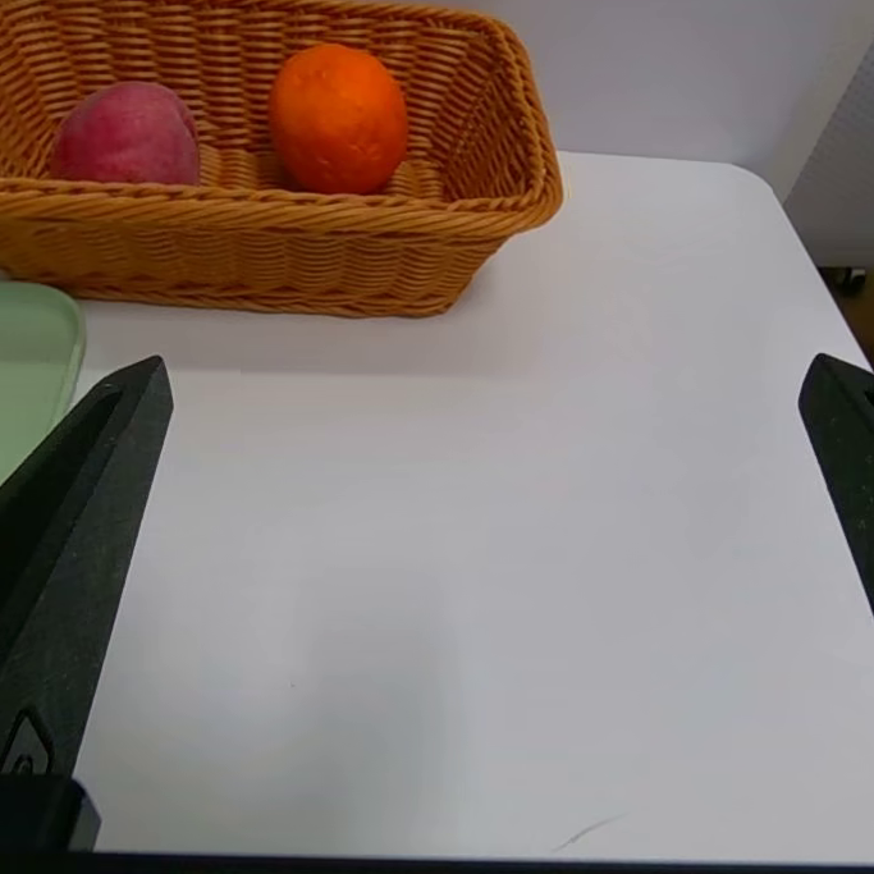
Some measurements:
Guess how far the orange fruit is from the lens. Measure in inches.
~16.1 inches
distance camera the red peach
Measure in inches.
~14.4 inches
